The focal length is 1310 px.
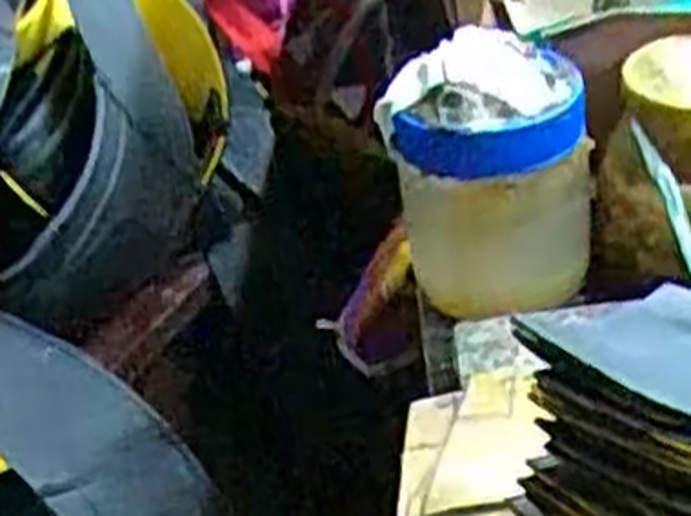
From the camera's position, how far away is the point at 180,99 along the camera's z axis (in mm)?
956

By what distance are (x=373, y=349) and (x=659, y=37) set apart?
0.683 ft

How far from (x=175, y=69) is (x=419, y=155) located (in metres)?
0.47

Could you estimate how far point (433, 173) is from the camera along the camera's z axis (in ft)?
1.61

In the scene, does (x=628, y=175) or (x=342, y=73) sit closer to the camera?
(x=628, y=175)

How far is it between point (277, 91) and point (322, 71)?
0.06m

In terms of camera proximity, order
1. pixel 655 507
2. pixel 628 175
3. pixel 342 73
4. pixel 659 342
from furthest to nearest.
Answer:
pixel 342 73 > pixel 628 175 > pixel 659 342 > pixel 655 507

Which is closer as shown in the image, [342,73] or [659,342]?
[659,342]

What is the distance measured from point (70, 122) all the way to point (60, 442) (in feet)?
0.78

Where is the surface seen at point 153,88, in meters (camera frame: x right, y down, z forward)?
(-0.134, -0.119, 0.964)

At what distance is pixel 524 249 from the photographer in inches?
20.62

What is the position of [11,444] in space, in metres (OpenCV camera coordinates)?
(-0.167, 0.094, 0.671)

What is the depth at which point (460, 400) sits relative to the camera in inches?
17.98

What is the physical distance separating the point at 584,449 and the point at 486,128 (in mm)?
214

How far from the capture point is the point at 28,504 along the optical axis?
2.414 feet

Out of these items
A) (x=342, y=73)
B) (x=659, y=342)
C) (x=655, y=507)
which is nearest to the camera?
(x=655, y=507)

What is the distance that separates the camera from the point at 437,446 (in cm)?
44.6

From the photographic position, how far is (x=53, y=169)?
882 millimetres

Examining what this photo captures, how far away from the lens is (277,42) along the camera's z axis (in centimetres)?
114.9

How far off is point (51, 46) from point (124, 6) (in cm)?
8.0

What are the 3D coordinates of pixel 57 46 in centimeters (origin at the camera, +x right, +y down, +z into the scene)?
(-20.3, -14.9, 97.5)

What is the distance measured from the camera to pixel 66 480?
0.67 meters

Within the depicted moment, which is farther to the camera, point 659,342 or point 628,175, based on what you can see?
point 628,175
